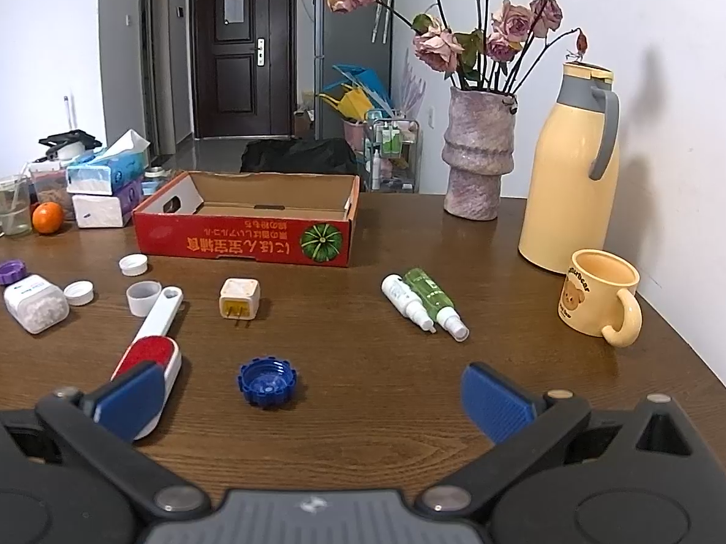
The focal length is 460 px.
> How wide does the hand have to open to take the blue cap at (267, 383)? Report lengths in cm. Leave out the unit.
5.5
